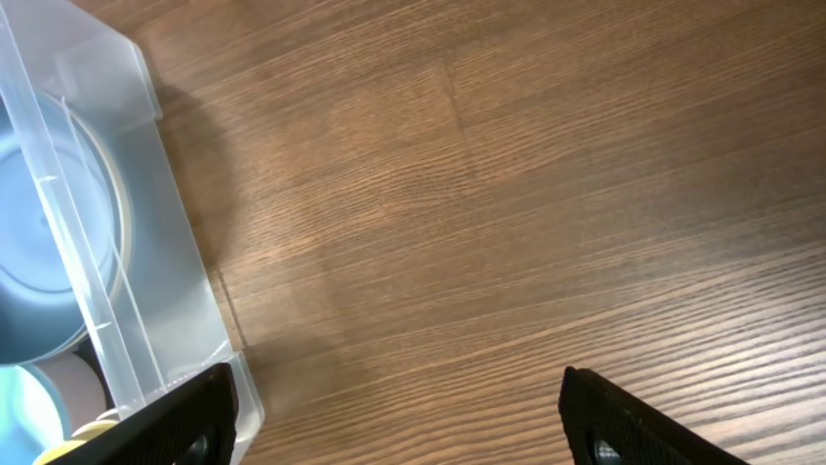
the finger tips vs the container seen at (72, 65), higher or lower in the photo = lower
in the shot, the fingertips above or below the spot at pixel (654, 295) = below
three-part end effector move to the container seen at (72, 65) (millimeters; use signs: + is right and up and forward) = (-214, 58, 208)
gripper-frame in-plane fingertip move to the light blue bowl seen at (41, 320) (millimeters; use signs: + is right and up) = (-287, -126)
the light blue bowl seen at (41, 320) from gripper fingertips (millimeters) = 367
